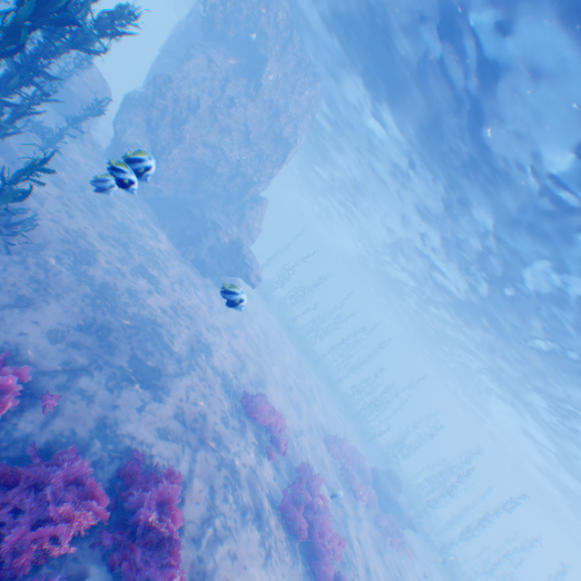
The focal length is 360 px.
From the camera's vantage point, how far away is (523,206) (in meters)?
13.1

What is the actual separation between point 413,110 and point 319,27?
6919 mm

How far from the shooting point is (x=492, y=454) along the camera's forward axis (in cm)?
6180

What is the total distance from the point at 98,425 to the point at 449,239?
19.5m

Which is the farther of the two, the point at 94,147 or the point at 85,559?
the point at 94,147

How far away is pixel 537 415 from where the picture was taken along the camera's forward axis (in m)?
27.3

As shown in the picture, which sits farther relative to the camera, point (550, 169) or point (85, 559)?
point (550, 169)

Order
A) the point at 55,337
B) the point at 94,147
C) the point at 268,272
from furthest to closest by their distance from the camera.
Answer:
the point at 268,272 > the point at 94,147 > the point at 55,337

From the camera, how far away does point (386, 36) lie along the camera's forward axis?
1360 cm

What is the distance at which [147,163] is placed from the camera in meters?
6.21

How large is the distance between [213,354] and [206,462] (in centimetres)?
553

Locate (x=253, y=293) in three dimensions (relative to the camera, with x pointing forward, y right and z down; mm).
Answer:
(34088, -3542, 280)

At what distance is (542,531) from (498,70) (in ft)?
308

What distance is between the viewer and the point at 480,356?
30.2 meters

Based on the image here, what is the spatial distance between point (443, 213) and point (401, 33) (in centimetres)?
905

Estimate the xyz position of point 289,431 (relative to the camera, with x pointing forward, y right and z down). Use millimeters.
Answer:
(15846, -17, 6270)

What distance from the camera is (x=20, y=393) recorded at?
6.53m

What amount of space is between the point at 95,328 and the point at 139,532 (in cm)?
507

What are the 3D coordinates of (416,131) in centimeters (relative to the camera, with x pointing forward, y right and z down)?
(1610, 576, -722)

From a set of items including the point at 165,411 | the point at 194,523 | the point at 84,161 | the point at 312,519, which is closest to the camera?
the point at 194,523

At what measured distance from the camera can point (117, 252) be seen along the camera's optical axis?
41.2 ft

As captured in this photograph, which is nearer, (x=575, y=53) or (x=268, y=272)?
(x=575, y=53)

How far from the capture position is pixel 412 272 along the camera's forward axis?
31.4m
